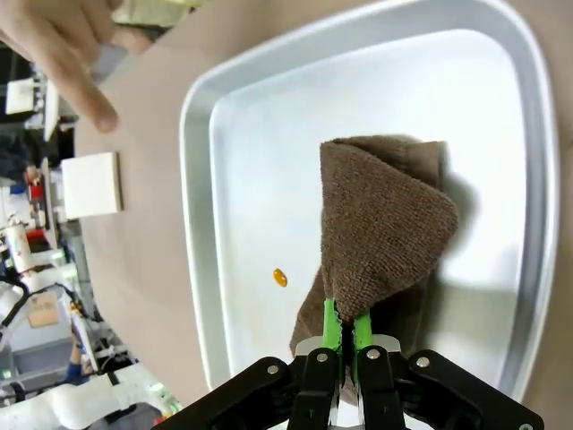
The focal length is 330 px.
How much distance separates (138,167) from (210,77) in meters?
0.251

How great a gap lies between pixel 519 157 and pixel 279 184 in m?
0.168

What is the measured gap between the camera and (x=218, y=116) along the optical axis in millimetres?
291

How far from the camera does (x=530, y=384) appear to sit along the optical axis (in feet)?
0.423

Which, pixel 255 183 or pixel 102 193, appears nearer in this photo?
pixel 255 183

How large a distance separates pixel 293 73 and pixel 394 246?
157mm

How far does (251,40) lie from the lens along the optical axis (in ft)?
0.809

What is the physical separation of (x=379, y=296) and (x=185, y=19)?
358 millimetres

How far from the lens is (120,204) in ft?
1.714

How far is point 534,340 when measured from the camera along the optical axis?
0.392ft

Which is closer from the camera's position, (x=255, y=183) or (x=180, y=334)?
(x=255, y=183)

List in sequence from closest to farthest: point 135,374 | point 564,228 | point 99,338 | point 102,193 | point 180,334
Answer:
1. point 564,228
2. point 180,334
3. point 102,193
4. point 135,374
5. point 99,338

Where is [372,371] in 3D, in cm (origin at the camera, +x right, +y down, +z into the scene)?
(2.7, 4.4, 8.9)

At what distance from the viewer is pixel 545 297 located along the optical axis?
0.377ft

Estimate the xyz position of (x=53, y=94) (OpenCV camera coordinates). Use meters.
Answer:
(-1.164, -0.664, 1.281)

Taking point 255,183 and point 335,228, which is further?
point 255,183

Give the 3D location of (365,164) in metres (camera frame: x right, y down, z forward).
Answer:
(0.037, -0.026, 0.138)

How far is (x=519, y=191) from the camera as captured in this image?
0.131 metres

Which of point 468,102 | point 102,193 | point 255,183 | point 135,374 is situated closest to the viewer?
point 468,102

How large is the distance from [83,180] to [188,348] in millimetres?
341

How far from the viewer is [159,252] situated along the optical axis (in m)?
0.428

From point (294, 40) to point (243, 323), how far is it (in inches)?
9.98

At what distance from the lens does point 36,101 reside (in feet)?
11.056
